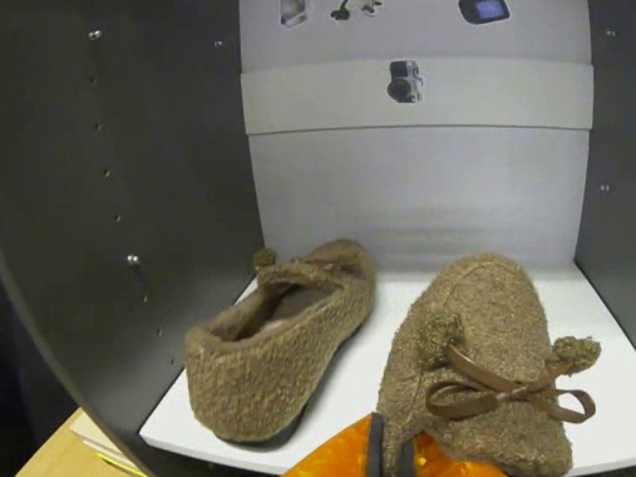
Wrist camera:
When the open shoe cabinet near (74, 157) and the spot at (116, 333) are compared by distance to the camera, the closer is the open shoe cabinet near (74, 157).
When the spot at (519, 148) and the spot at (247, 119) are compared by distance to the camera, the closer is the spot at (519, 148).
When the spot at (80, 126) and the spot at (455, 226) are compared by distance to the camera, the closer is the spot at (80, 126).
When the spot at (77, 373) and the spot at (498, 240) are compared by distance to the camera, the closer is the spot at (77, 373).
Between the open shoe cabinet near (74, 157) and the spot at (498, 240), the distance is 37.0 cm.
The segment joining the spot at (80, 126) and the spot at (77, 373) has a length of 15.7 cm.
